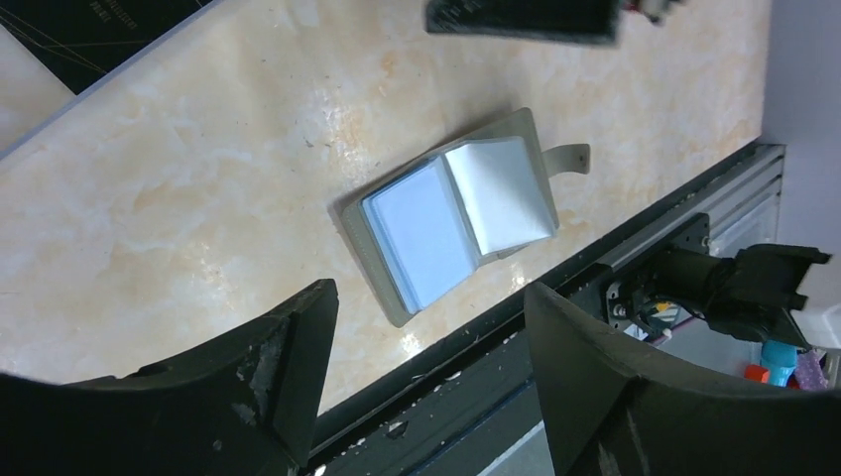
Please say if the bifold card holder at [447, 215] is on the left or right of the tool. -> right
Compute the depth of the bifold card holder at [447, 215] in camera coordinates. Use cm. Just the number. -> 30.7
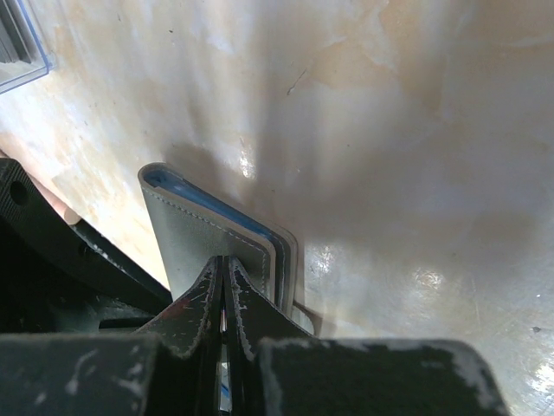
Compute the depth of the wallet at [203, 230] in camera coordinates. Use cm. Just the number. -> 14.9
